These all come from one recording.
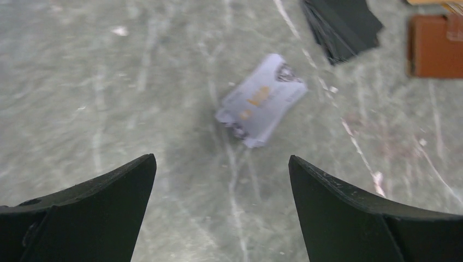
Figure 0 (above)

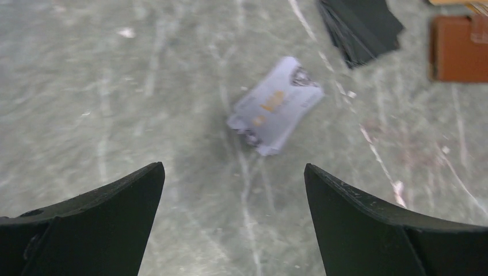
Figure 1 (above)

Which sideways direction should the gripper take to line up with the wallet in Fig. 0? right
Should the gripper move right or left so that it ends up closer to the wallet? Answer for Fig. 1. right
